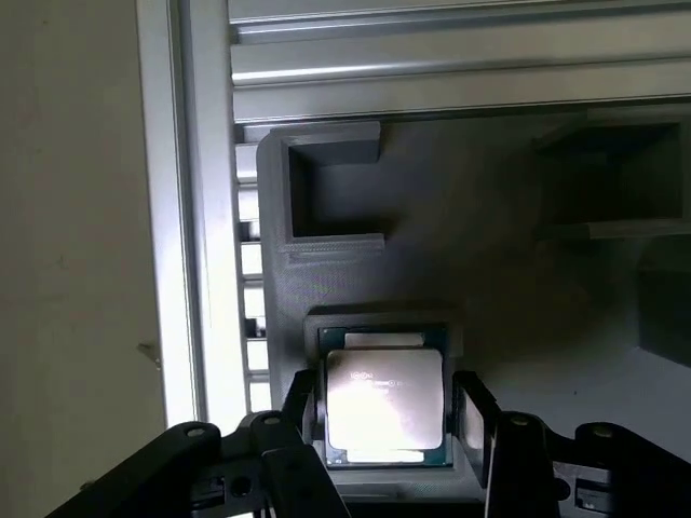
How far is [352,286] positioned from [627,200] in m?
0.105

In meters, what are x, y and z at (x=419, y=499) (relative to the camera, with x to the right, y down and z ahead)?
(0.030, 0.095, 0.169)

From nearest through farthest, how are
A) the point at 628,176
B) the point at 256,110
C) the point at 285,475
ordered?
the point at 285,475 → the point at 628,176 → the point at 256,110

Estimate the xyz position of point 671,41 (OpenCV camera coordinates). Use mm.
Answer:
(125, -85, 162)

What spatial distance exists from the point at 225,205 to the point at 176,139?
0.034 meters

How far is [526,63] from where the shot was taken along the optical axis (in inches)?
6.45

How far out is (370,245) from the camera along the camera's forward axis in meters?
0.129

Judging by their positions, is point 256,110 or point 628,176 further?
point 256,110

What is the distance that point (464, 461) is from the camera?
0.518 ft

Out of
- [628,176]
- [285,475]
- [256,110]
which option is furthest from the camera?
[256,110]

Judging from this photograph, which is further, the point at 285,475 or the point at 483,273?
the point at 483,273

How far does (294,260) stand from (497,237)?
3.09 inches

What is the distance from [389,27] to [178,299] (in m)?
0.139

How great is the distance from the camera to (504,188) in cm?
16.1

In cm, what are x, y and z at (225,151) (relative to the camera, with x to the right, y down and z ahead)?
(-4.9, -4.6, 17.2)

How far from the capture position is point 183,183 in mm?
175

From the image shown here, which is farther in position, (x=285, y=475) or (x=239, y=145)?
(x=239, y=145)

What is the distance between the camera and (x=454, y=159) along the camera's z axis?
0.531 ft

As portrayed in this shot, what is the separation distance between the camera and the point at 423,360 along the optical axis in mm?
152

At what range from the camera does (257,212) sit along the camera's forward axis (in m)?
0.173

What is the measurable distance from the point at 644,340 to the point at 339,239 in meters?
0.123

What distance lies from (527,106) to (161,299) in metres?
0.166

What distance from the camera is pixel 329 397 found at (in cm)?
15.4
